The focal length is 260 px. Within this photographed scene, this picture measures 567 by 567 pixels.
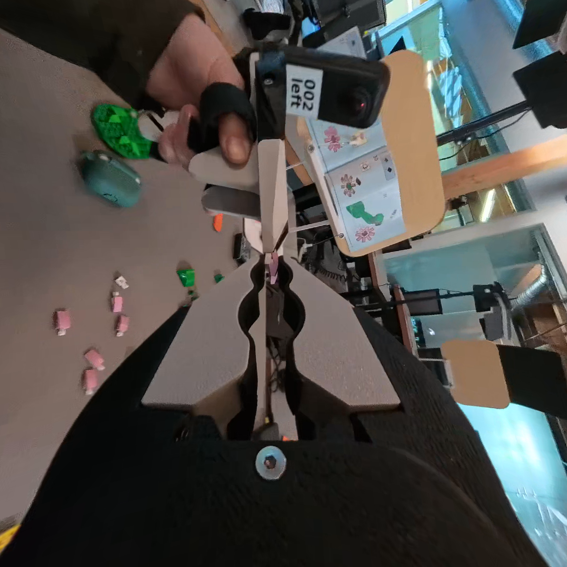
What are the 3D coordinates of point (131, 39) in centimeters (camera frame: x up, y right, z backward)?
(15.9, -10.0, -16.6)

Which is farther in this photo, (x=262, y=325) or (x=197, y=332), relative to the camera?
(x=262, y=325)

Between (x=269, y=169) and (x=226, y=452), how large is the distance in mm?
135

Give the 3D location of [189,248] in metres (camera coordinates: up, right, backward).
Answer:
(0.053, -0.145, -0.396)

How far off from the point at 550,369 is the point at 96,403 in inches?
62.72

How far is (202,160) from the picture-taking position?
159 mm

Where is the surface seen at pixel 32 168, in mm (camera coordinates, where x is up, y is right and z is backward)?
(106, -234, -233)

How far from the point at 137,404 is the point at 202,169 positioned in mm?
137

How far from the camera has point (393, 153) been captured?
0.52 m

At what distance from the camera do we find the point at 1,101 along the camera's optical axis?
22.2cm

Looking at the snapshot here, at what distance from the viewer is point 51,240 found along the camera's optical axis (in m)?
0.24

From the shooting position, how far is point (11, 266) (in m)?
0.21

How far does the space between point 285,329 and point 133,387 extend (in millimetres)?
581

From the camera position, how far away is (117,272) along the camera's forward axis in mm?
289

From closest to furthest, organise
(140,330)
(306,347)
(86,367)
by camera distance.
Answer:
(306,347)
(86,367)
(140,330)

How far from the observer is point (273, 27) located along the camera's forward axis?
0.58 meters

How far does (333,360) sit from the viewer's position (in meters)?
0.08

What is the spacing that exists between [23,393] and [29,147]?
0.720ft

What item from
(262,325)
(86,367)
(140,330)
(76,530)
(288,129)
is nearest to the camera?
(76,530)

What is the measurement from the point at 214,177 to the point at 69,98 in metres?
0.27

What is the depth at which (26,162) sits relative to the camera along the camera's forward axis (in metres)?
0.23

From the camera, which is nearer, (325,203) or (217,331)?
(217,331)

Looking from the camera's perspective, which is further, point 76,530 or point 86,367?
point 86,367
